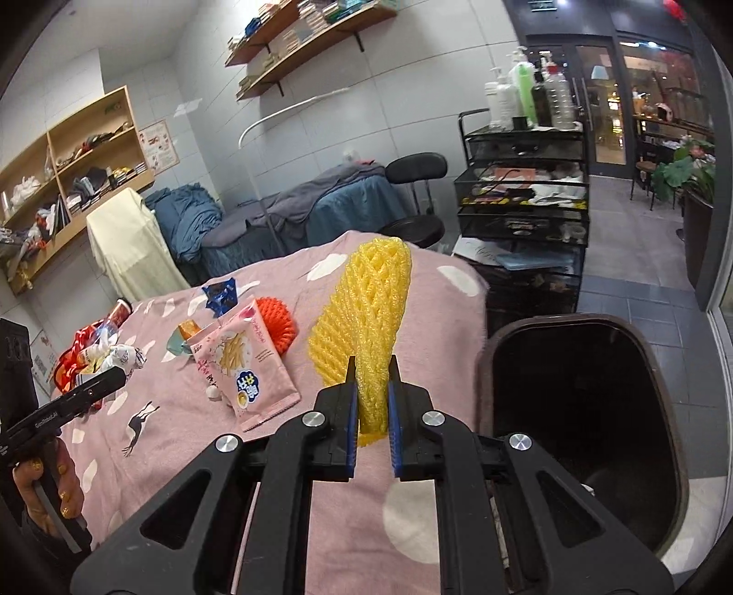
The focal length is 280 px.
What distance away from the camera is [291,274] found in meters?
0.452

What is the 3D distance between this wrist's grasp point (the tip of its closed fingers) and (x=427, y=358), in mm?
124

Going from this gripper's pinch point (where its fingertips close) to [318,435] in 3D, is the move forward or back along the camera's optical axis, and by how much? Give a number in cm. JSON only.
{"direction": "back", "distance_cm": 5.9}

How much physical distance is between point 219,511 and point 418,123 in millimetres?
1421

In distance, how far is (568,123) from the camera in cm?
47.5

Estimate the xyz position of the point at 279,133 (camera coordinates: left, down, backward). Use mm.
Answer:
(644, -1128, -1657)

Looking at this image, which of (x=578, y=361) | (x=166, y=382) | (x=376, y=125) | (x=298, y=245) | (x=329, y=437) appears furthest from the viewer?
(x=376, y=125)

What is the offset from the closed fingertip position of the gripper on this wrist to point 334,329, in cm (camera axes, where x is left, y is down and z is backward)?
(2.0, -2.0, -1.1)

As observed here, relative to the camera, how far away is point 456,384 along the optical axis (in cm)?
23.7

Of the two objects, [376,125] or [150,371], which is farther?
[376,125]

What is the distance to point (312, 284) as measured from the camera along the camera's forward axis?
38.4cm

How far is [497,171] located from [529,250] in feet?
0.781

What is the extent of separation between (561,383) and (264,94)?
217.1 centimetres

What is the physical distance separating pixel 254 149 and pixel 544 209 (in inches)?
84.75

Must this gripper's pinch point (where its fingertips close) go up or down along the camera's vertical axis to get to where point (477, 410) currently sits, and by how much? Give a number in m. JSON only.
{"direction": "down", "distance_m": 0.069}

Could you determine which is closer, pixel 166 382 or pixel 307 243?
pixel 166 382

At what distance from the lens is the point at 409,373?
226 mm

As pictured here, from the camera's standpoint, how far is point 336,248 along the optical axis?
0.458 m

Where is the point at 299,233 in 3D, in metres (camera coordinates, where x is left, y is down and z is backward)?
(0.272, -0.236, -1.020)

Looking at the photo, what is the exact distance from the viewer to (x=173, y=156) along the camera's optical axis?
2189mm

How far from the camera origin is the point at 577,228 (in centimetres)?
50.2

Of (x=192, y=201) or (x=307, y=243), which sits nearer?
(x=307, y=243)

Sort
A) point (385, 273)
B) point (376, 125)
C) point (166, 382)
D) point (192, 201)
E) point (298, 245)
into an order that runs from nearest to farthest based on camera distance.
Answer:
point (385, 273)
point (166, 382)
point (298, 245)
point (376, 125)
point (192, 201)

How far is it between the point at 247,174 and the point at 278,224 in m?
1.565

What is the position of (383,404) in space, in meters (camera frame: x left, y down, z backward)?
(-0.004, 0.039, -0.095)

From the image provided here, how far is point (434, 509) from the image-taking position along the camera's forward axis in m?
0.137

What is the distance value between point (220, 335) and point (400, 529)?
262 millimetres
